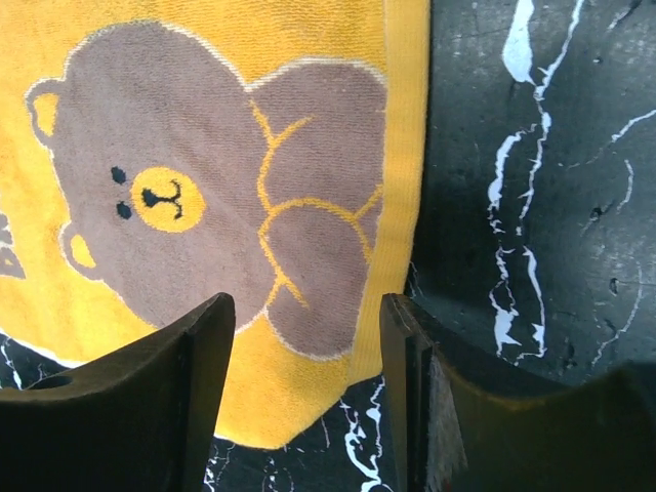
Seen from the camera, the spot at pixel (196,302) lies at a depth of 23.6 centimeters.
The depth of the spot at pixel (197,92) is 19.6 centimeters.
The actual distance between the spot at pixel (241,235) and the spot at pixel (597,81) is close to 15.0 centimeters.
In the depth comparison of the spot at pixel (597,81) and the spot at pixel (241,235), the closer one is the spot at pixel (597,81).
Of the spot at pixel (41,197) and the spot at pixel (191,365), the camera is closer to the spot at pixel (191,365).
